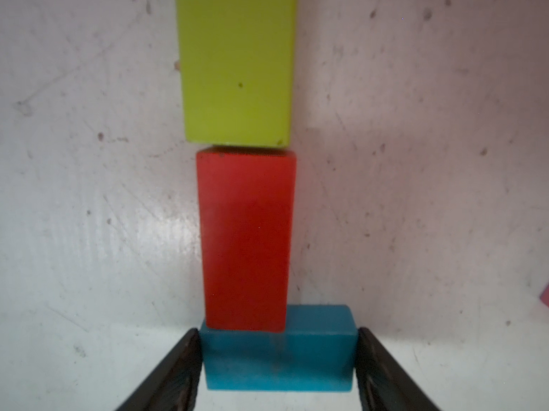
1. Need depth of the blue block near [278, 357] from the camera. Measure in inches. No need to be exact. Don't use digits.
four inches
2. The red block near [246, 240] and point [127, 300]: which is further from the camera?
point [127, 300]
3. What distance separates the blue block near [278, 357] from the red block near [246, 240]? Measure in inches. No need to be exact. Don't use digits.
two inches
4. What is the distance between the camera and point [523, 394]? Measure in inches. No need to be exact. Don't use digits.
four inches
